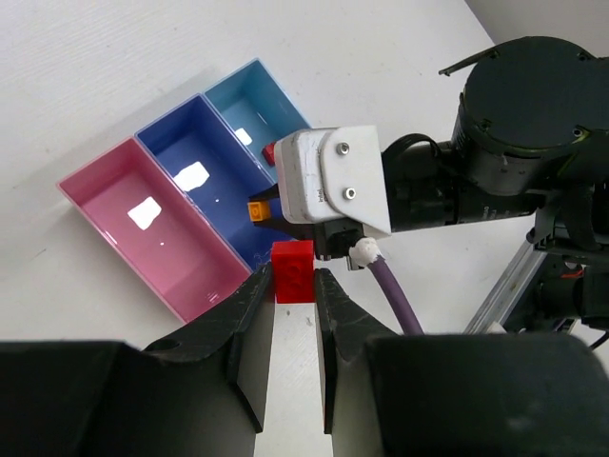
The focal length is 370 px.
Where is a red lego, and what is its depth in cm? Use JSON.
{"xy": [290, 256], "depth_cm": 14.0}
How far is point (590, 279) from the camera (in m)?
0.493
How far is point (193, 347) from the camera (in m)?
0.072
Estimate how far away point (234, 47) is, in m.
0.443
